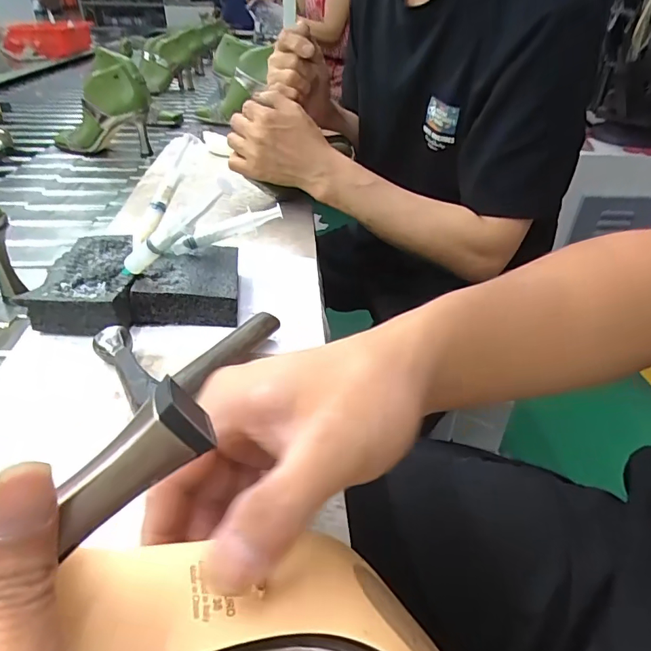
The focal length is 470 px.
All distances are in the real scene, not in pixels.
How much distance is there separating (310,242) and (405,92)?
0.315 metres

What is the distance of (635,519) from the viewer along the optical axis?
35.7 centimetres

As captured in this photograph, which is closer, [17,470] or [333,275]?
[17,470]

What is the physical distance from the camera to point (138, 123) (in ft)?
3.118

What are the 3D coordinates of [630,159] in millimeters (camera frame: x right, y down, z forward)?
(798, -433, 1221)

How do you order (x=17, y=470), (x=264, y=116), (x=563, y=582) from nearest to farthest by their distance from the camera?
(x=17, y=470)
(x=563, y=582)
(x=264, y=116)

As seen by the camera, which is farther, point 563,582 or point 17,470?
point 563,582

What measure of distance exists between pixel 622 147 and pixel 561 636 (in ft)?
4.505

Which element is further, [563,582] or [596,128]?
[596,128]

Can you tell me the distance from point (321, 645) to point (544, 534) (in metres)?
0.273

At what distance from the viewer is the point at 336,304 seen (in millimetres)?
1071

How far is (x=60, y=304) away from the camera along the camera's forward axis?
0.370 m

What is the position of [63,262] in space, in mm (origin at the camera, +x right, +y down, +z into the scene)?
(-236, -57, 420)

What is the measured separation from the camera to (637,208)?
1286 mm

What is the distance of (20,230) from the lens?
68.6 centimetres

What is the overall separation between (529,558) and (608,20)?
1.056 metres

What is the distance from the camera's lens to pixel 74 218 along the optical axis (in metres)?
0.724

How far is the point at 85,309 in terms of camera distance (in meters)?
0.372

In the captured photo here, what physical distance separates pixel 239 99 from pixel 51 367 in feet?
2.717

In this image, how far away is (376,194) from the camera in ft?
1.843

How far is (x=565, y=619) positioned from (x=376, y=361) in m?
0.265

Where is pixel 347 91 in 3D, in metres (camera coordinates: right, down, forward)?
(0.037, -0.391, 0.779)

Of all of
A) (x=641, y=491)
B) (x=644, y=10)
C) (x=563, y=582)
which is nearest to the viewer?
(x=563, y=582)
